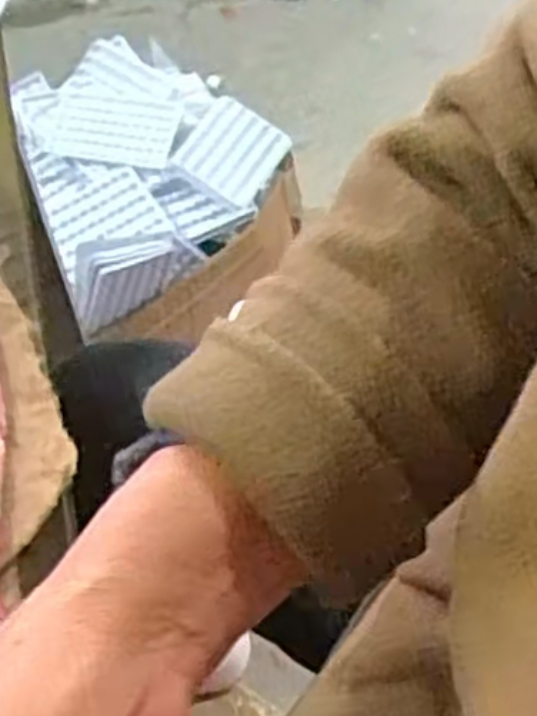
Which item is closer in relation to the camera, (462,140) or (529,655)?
(529,655)

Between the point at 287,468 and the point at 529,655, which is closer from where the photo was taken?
the point at 529,655

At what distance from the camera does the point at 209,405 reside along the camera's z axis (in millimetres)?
283

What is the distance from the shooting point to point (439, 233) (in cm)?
30.5

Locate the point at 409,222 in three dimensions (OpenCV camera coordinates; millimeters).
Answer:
(43, -41, 308)

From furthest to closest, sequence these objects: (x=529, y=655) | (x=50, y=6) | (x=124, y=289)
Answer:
1. (x=50, y=6)
2. (x=124, y=289)
3. (x=529, y=655)

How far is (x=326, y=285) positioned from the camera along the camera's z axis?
1.010 feet

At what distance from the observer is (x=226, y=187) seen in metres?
1.043

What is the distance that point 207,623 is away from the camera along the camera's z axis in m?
0.278

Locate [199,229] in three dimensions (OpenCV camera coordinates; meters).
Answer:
(-0.072, -0.131, 1.026)

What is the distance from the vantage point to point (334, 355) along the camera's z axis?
0.288 meters

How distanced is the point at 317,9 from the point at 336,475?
1557 mm

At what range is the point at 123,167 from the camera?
1015 mm

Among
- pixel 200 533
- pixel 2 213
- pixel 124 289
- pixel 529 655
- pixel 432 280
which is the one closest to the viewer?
pixel 529 655

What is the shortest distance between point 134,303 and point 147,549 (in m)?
0.727

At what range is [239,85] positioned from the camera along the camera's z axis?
63.71 inches

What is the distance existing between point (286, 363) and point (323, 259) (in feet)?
0.152

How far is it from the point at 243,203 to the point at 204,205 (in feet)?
0.137

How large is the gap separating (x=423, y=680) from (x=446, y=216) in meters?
0.190

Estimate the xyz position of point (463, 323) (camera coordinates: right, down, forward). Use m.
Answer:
(0.058, -0.010, 0.301)

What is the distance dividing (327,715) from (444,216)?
0.222 m

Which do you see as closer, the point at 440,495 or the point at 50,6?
the point at 440,495

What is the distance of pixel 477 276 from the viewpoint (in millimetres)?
304
